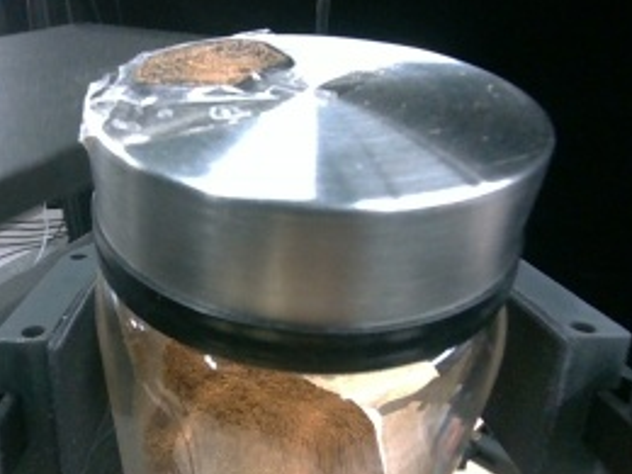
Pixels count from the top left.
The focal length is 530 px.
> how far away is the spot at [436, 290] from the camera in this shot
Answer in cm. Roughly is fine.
About 6 cm
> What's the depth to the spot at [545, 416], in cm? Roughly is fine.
About 8 cm
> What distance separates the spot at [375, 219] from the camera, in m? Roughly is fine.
About 0.05 m
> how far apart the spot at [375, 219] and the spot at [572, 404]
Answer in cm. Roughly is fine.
About 5 cm
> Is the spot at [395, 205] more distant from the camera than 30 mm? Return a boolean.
True
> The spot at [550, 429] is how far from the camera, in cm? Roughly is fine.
About 8 cm
